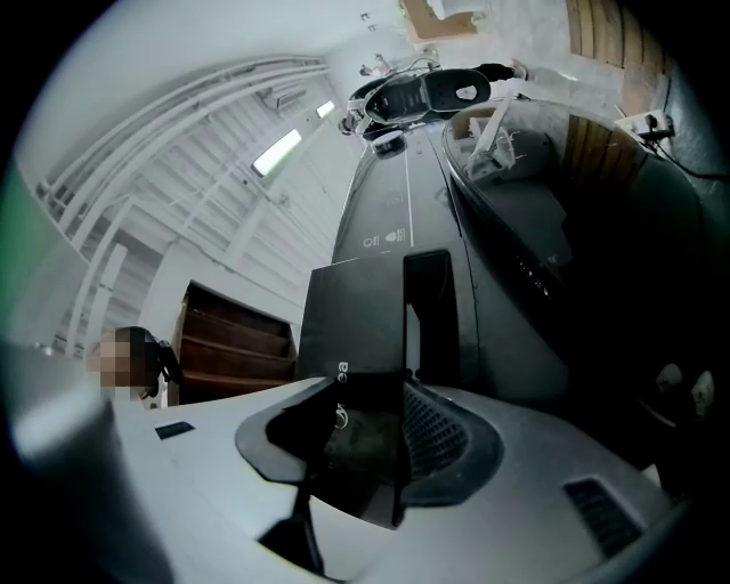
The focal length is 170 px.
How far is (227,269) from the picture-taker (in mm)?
1319

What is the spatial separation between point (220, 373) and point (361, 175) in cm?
166.1

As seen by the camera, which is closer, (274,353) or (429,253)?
(429,253)

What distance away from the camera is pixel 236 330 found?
138.3 cm

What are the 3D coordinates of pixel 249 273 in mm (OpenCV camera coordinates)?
(-1378, -237, 1761)

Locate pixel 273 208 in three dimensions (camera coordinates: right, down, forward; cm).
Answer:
(-131.7, -118.5, 207.1)

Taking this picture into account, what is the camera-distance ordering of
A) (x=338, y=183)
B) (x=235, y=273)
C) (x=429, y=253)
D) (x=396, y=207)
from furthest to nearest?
(x=338, y=183) > (x=235, y=273) > (x=396, y=207) > (x=429, y=253)

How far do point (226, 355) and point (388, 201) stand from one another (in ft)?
5.409

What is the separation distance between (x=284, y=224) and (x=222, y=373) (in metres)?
2.045

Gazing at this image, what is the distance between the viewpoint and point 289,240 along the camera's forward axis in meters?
2.355

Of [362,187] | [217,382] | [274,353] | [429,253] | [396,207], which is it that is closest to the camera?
[429,253]

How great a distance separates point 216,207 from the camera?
135.6 centimetres

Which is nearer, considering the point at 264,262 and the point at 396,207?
the point at 396,207

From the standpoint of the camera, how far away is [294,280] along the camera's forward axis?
2.438m

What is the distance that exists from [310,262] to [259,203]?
1.263 m

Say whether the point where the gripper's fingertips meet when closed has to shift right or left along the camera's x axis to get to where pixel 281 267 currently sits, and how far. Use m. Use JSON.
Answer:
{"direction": "left", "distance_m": 1.187}

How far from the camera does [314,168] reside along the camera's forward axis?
2912mm

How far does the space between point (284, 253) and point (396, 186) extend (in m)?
2.448

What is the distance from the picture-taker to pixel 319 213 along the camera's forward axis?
10.124ft

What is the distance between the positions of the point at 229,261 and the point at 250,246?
0.497m

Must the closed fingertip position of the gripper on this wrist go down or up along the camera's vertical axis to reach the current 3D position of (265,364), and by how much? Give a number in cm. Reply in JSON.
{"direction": "down", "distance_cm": 64.4}

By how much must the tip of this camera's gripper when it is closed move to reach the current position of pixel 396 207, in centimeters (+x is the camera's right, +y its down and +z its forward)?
(3.8, -14.9, 7.2)

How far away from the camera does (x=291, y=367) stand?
1776 millimetres

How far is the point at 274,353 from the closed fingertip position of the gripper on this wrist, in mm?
2052

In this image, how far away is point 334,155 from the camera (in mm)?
3612

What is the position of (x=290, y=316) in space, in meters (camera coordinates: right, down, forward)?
(-0.957, 0.282, 2.002)

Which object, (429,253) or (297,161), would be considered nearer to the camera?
(429,253)
